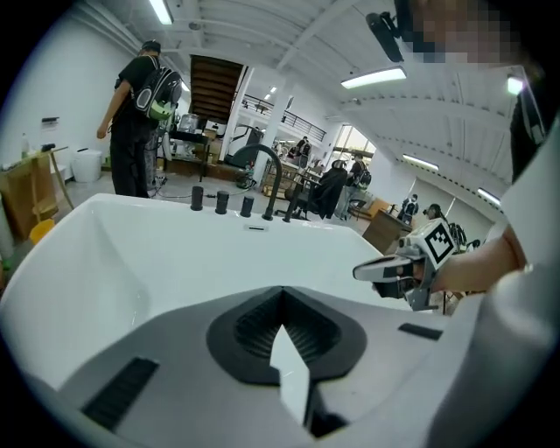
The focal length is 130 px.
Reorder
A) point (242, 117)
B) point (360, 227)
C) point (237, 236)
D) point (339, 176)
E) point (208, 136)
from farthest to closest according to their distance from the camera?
1. point (242, 117)
2. point (360, 227)
3. point (208, 136)
4. point (339, 176)
5. point (237, 236)

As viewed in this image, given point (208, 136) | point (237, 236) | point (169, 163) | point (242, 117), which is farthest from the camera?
point (242, 117)

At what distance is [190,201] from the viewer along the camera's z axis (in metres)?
1.459

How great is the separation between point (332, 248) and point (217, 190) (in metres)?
1.964

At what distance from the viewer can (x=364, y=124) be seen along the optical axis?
106.43 inches

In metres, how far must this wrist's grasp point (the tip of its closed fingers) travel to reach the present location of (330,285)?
0.809

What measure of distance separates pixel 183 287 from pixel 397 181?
224.55 inches

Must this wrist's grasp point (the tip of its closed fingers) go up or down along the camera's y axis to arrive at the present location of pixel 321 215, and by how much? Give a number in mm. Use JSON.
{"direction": "up", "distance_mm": 134}

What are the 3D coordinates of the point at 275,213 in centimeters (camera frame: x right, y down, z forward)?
(-4.9, -13.9, 196.7)

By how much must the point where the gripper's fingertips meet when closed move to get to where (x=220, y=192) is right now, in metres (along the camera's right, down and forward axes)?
(-0.226, -0.167, 0.354)

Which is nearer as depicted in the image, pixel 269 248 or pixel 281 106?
pixel 269 248

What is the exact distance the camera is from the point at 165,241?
15.68 inches

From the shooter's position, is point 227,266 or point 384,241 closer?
point 227,266

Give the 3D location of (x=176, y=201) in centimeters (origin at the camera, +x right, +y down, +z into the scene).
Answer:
(-122.5, -24.8, 134.5)

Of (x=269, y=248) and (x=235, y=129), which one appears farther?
(x=235, y=129)

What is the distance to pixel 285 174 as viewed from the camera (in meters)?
2.583

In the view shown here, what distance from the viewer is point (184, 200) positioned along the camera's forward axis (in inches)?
56.20

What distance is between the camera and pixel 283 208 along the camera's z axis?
7.348ft

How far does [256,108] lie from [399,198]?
7637mm

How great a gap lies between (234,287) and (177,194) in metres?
1.594

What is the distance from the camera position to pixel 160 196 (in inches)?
51.51

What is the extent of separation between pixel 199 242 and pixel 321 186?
1.561 m

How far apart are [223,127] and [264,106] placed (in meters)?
4.935

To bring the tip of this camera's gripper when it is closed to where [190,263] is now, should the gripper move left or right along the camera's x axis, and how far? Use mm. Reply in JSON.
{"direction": "left", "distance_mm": 367}

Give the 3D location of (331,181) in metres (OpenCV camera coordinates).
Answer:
(0.642, -0.497, 1.503)

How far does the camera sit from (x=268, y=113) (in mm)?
5894

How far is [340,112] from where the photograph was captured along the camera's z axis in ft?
8.036
